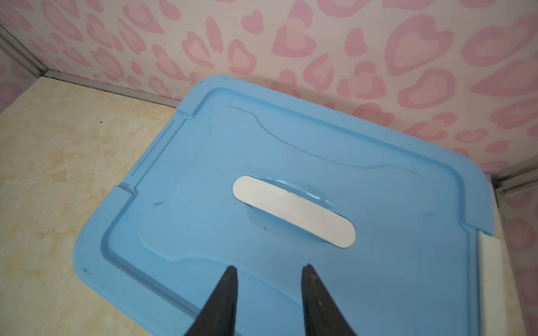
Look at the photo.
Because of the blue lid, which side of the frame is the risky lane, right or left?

left

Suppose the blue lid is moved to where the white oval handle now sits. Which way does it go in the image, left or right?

right

